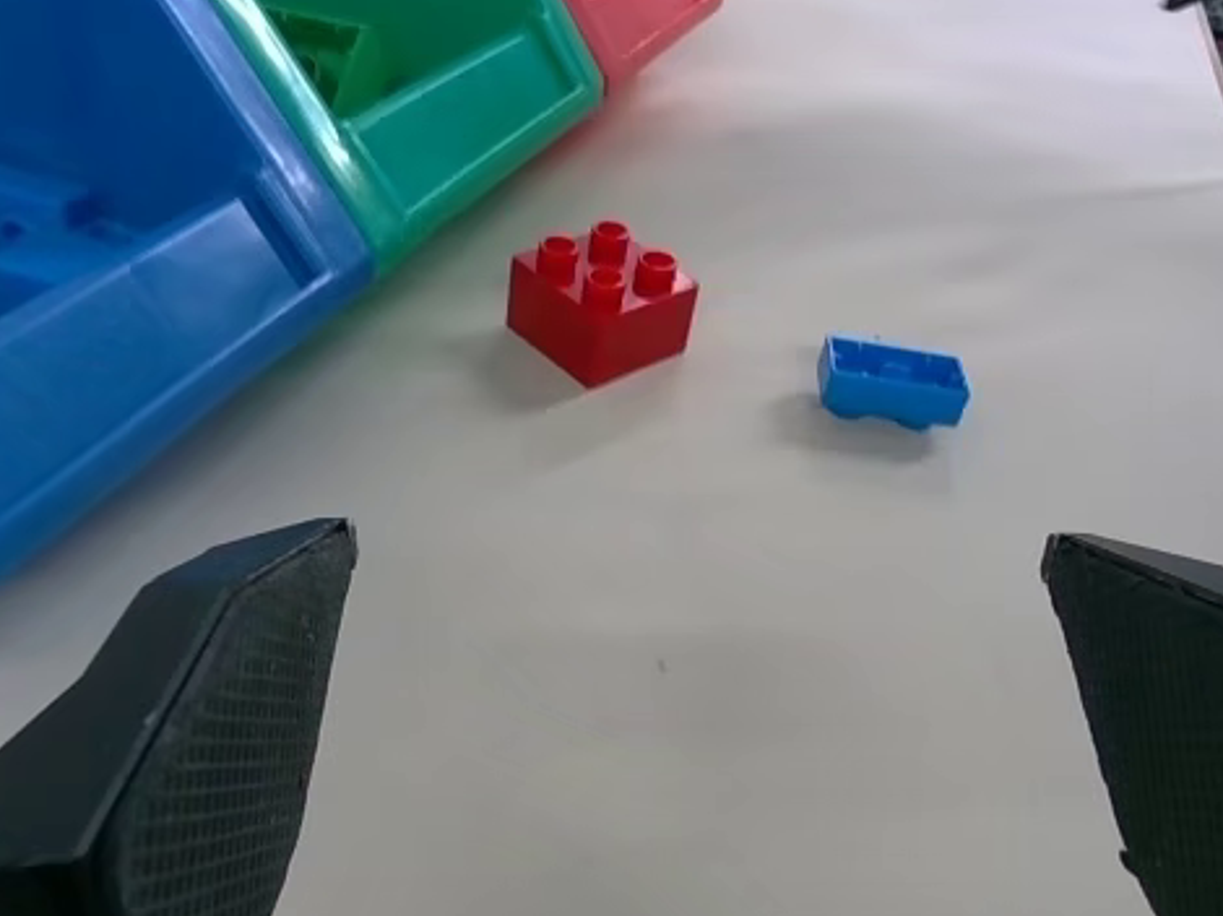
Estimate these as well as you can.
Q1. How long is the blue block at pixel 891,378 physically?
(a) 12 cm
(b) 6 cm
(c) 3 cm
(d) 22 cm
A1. c

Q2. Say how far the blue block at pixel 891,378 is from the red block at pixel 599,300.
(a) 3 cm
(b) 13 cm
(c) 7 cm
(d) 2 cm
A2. c

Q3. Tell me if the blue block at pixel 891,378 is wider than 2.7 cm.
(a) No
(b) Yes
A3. a

